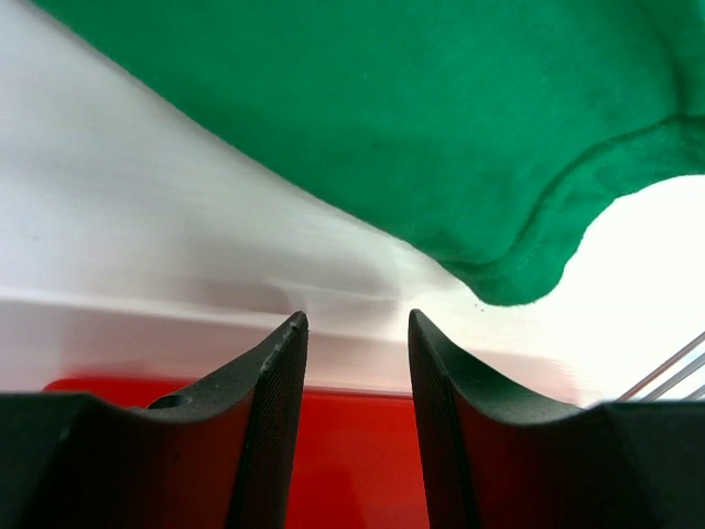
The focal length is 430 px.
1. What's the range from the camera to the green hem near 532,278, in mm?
140 millimetres.
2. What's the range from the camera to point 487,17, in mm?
95 millimetres.
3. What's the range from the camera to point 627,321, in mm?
191 millimetres.
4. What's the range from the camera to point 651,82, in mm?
103 millimetres.
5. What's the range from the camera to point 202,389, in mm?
82 millimetres.
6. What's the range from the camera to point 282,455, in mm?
100 millimetres.
